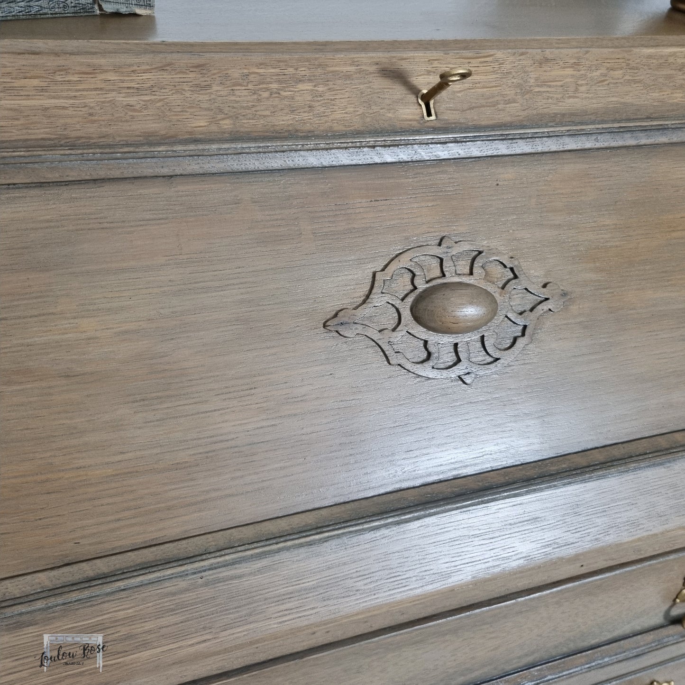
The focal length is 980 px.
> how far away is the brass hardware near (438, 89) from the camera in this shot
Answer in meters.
0.737 m
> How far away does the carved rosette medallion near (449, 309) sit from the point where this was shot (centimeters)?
78.5 cm
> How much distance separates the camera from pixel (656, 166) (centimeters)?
85.4 cm
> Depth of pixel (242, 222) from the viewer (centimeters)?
75.2 cm
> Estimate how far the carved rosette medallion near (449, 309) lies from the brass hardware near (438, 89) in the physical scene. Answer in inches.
6.7 in
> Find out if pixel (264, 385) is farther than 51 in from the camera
no
